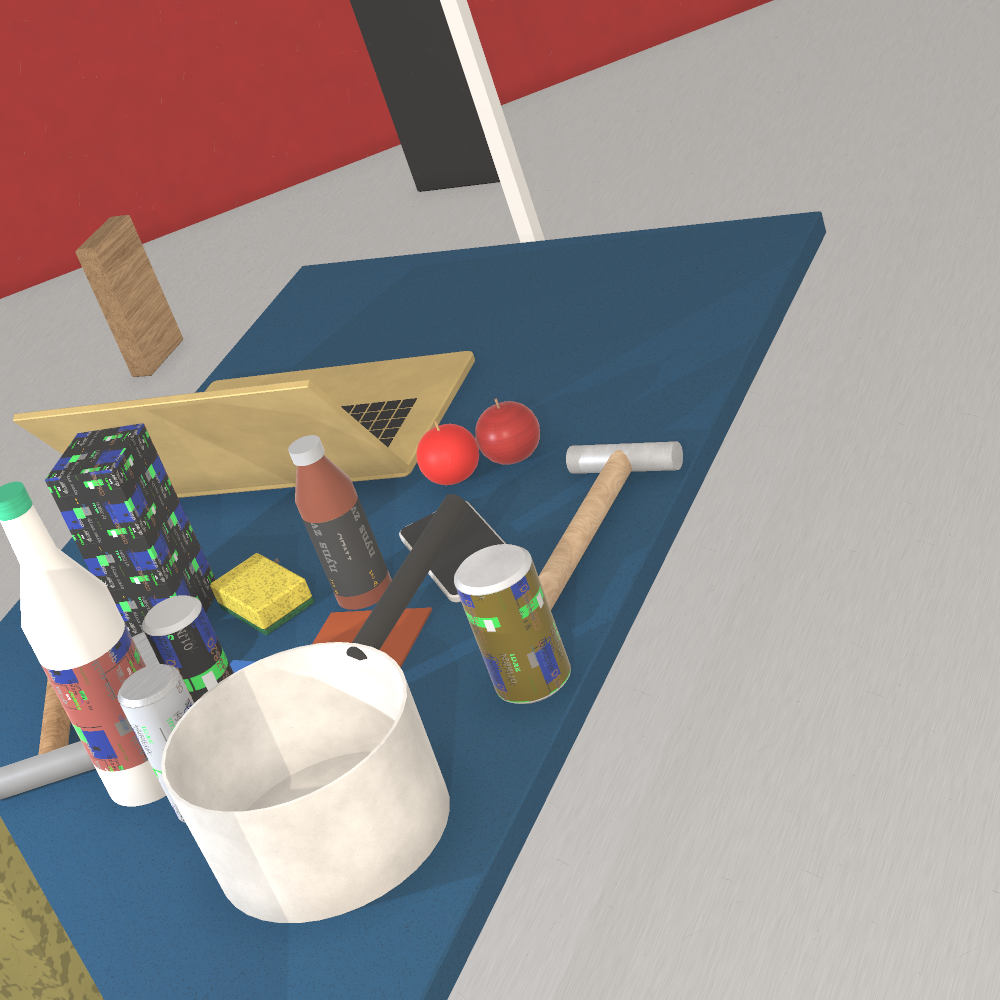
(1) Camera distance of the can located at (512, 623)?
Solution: The can located at (512, 623) appears at a camera distance of 1.68 m.
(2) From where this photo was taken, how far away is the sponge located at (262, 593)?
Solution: Along the camera's viewing axis, the sponge located at (262, 593) is 1.94 m out.
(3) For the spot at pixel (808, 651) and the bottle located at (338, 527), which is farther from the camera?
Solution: From the camera's viewpoint, the farther of the spot at pixel (808, 651) and the bottle located at (338, 527) is the spot at pixel (808, 651).
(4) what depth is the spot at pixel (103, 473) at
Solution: From the look of it, the spot at pixel (103, 473) is 1.88 m from the camera.
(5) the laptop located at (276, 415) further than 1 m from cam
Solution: Yes
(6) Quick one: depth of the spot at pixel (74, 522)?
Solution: The camera is separated from the spot at pixel (74, 522) by 1.92 m.
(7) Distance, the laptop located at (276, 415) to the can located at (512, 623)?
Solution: The segment joining the laptop located at (276, 415) and the can located at (512, 623) has a length of 0.43 m.
